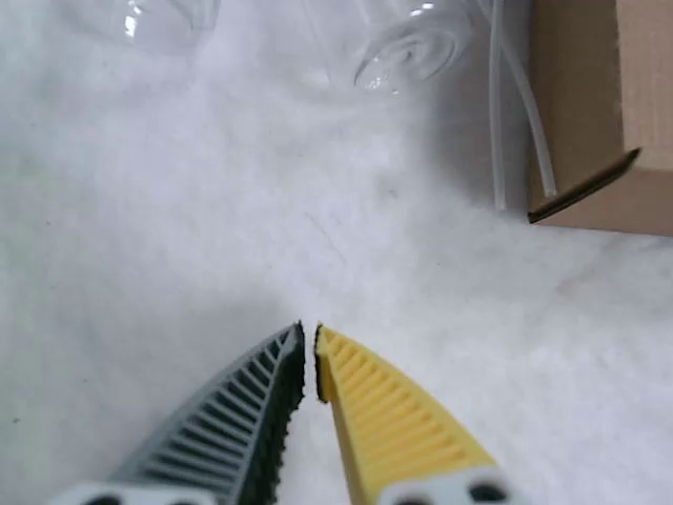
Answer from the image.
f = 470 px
With the spot at (619, 104) as zero, what's the depth of the spot at (205, 253)?

The spot at (205, 253) is 2.5 in farther back.

Depth reading at the thin dip tube at (496, 105)?

Depth: 6.3 in.

Tell me how far into the scene the spot at (364, 288) sits, measured from the camera.

Around 6.4 in.

